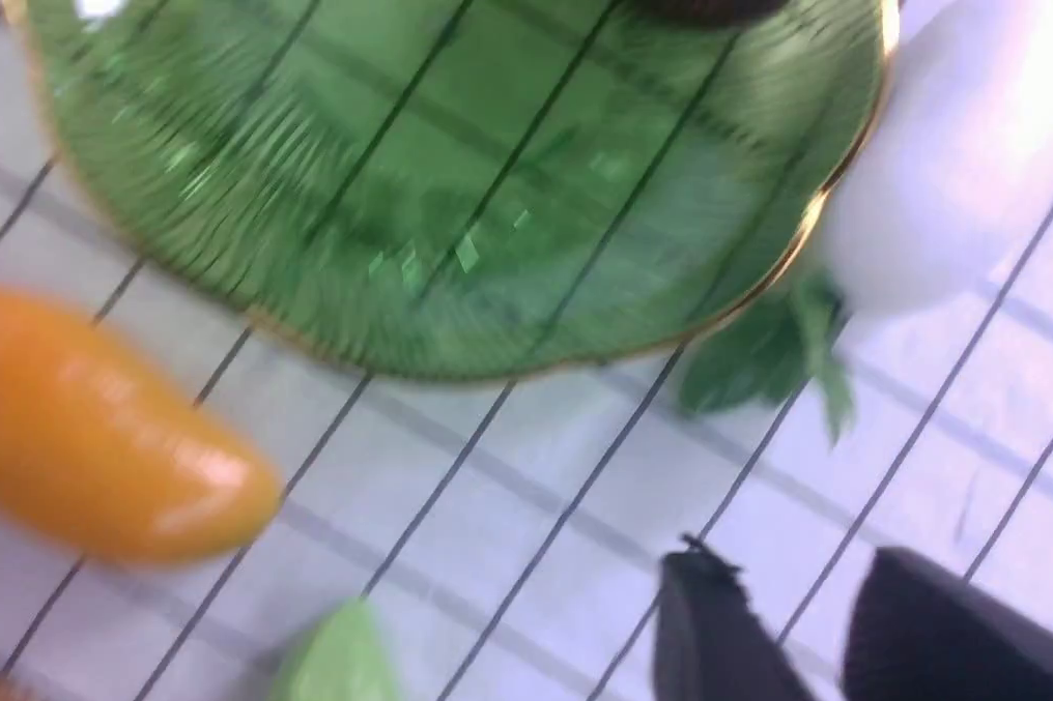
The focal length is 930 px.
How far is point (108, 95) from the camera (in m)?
0.293
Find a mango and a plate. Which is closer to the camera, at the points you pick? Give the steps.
Mango: pixel (56, 425), depth: about 25.7 cm
Plate: pixel (428, 155), depth: about 30.7 cm
Comparison: 25.7 < 30.7
Answer: mango
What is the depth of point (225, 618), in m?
0.295
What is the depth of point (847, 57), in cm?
27.3
